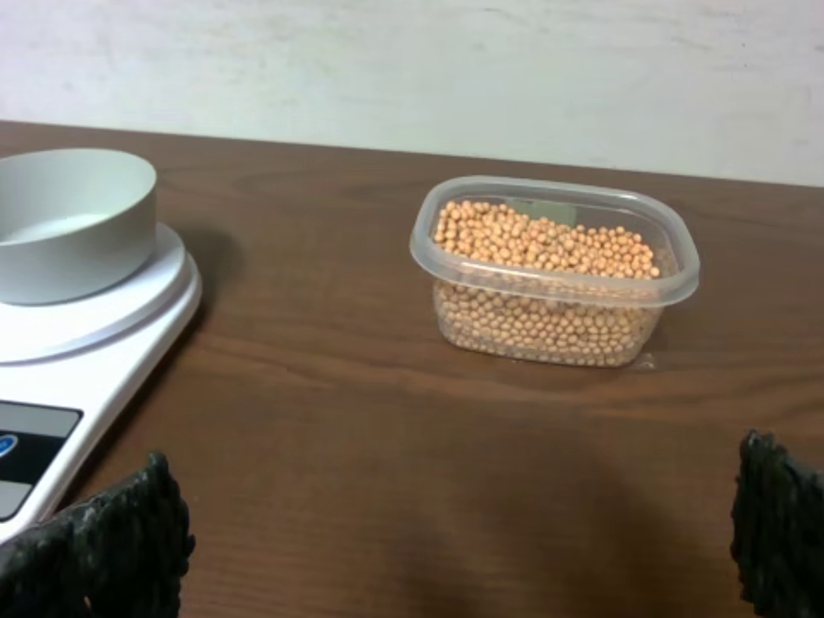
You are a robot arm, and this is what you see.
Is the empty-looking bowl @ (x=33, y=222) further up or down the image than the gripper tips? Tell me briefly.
The empty-looking bowl @ (x=33, y=222) is further up in the image.
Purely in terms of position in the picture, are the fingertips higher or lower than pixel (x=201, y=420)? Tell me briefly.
The fingertips are lower in the picture.
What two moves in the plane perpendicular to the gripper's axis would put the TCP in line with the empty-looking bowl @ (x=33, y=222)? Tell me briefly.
Go 26.5 centimetres to the left and 2.6 centimetres down.
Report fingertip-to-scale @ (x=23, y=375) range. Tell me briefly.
That's about 28.5 centimetres.
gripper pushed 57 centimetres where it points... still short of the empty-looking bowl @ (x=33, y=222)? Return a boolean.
false
